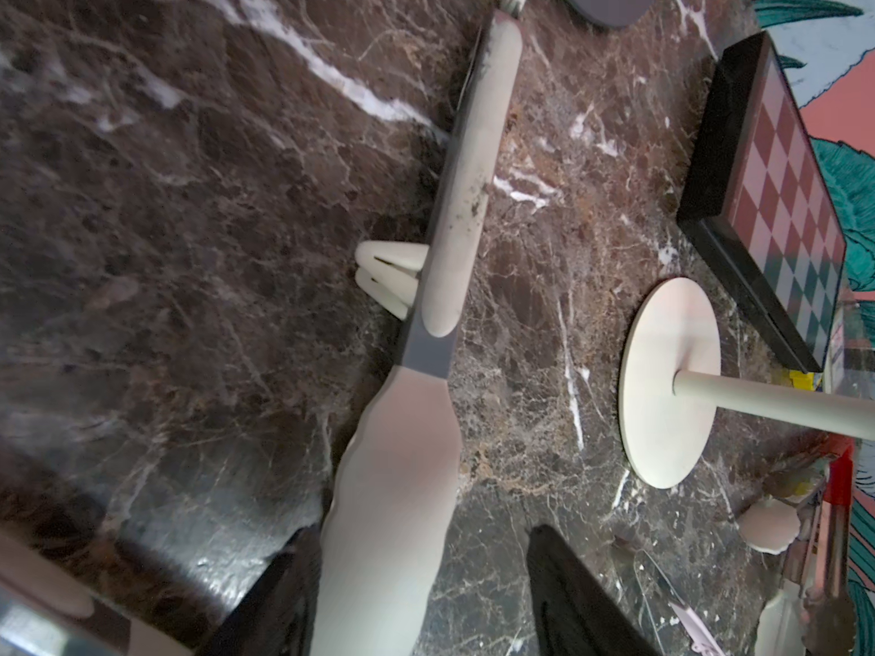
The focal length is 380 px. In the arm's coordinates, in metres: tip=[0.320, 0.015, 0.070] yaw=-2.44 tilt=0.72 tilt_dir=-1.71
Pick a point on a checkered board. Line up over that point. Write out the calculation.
Checkered board: at (783, 219)
Spot straight below the gripper: (404, 528)
Offset right in the picture ≈ 0.354 m
Offset up in the picture ≈ 0.126 m
Picture right, in the arm's axes = (cos(yaw), sin(yaw)) = (cos(-2.44), sin(-2.44)) = (-0.764, -0.645)
Picture up, in the arm's axes = (-sin(yaw), cos(yaw)) = (0.645, -0.764)
Move = offset right × picture right + offset up × picture up = 0.354 × (-0.764, -0.645) + 0.126 × (0.645, -0.764) = (-0.189, -0.325) m
New position = tip + move = (0.320, 0.015) + (-0.189, -0.325) = (0.131, -0.310) m
Length of the move = √((-0.189)² + (-0.325)²) = 0.376 m
Lined up before the move (within 0.02 m)? 0.376 ≥ 0.02, so no
